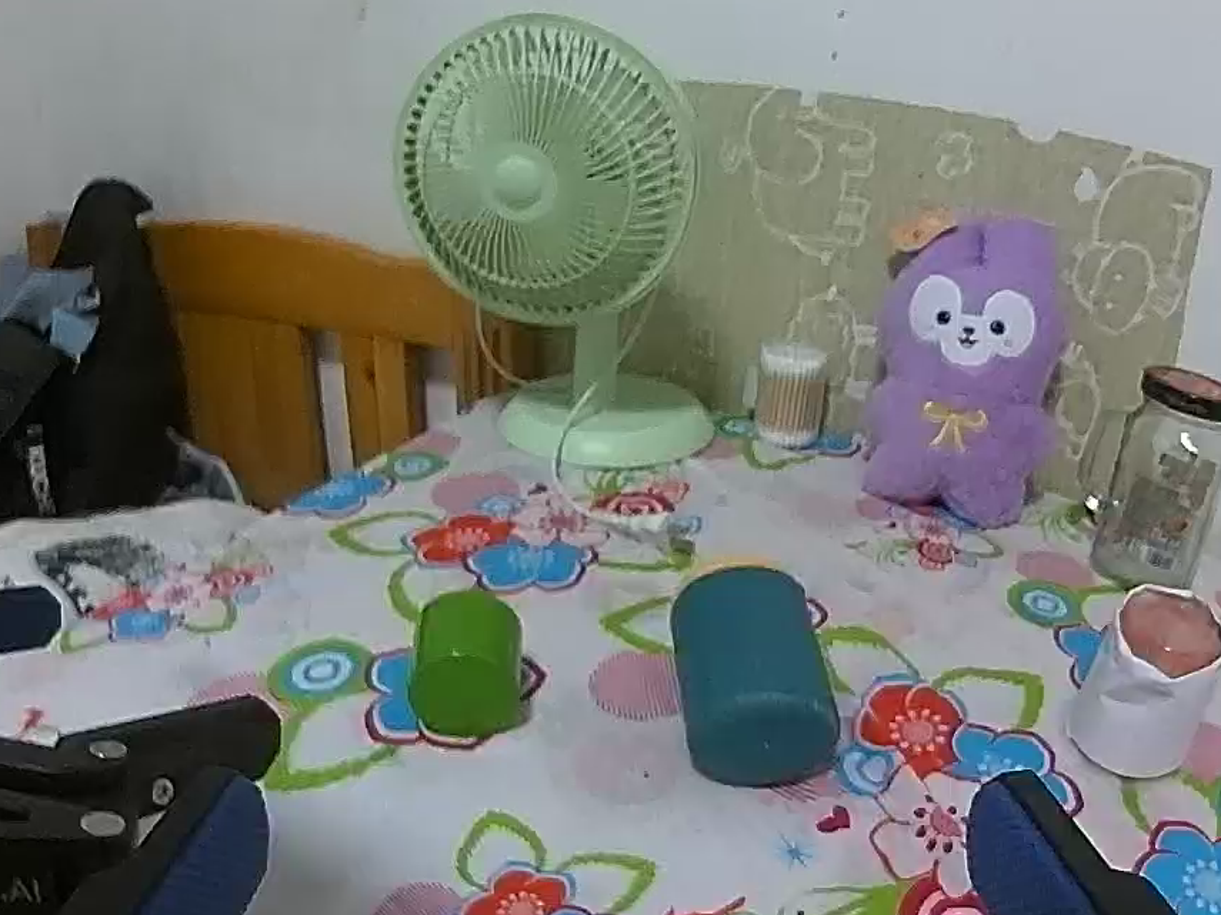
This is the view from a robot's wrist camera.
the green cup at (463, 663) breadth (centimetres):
4.6
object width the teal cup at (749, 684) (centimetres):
6.5
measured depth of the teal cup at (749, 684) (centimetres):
34.9
